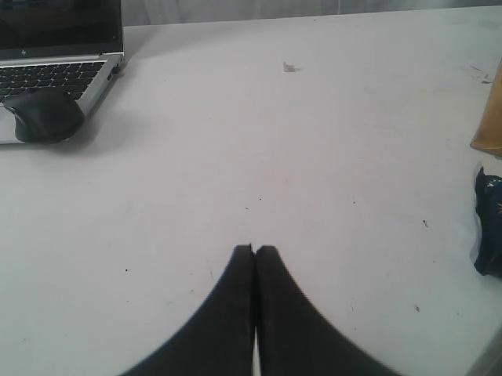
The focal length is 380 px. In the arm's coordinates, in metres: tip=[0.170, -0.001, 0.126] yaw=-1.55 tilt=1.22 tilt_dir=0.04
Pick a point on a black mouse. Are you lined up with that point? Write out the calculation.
Black mouse: at (49, 117)
Spot straight below the gripper: below the picture
Offset right in the picture: about -0.198 m
Offset up in the picture: about 0.246 m
Picture right, in the arm's axes = (cos(yaw), sin(yaw)) = (cos(-1.55), sin(-1.55)) = (0.021, -1.000)
Picture up, in the arm's axes = (-sin(yaw), cos(yaw)) = (1.000, 0.021)
Move = offset right * picture right + offset up * picture up = -0.198 * (0.021, -1.000) + 0.246 * (1.000, 0.021) = (0.242, 0.203) m
Goal = tip + move = (0.170, -0.001) + (0.242, 0.203) = (0.412, 0.202) m
Length of the move = sqrt(0.242^2 + 0.203^2) = 0.316 m
Lined up (within 0.02 m)? 0.316 >= 0.02, so no
